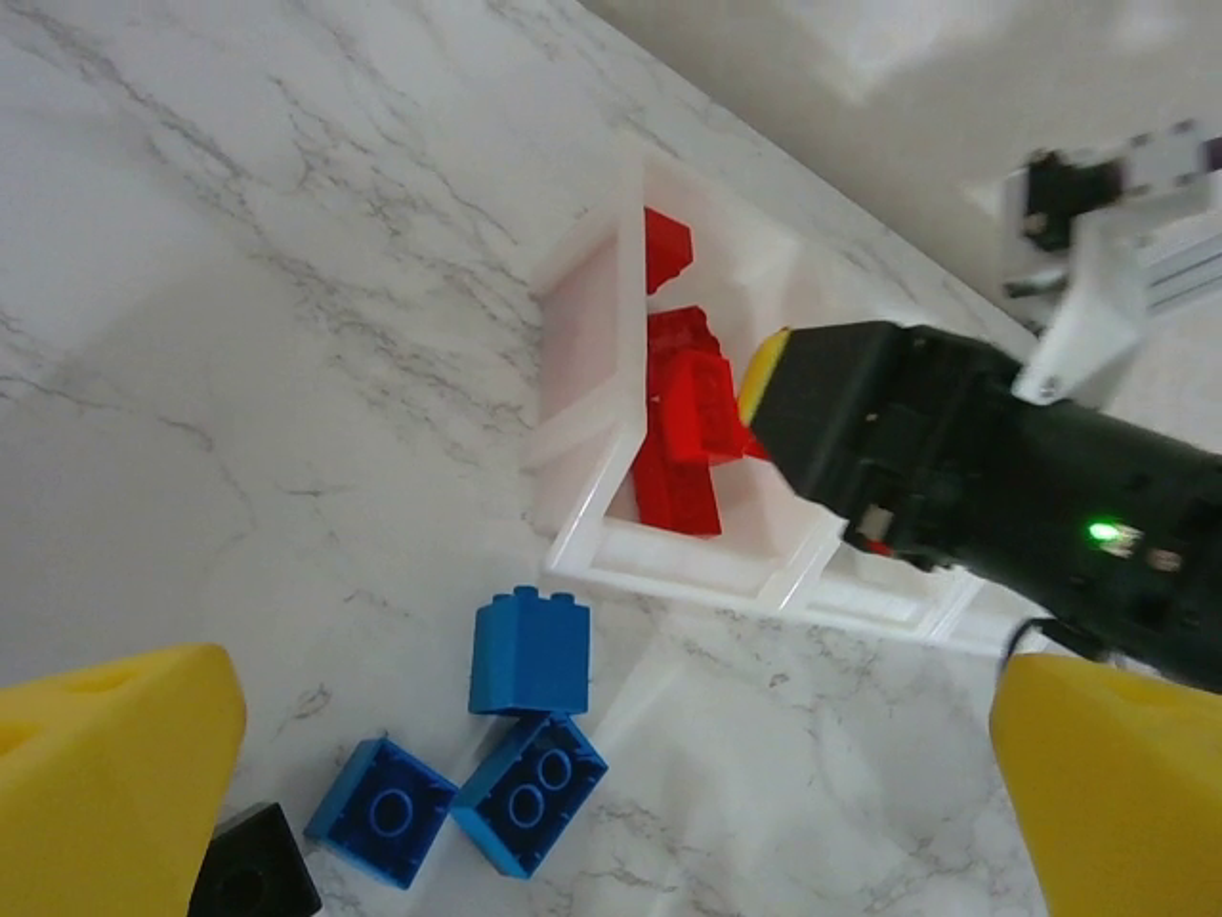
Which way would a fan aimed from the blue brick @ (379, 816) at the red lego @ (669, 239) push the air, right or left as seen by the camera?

Right

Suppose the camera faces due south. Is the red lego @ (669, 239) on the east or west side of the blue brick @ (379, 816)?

West

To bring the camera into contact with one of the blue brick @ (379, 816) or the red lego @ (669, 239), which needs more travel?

The red lego

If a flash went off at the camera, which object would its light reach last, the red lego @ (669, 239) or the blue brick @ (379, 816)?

The red lego

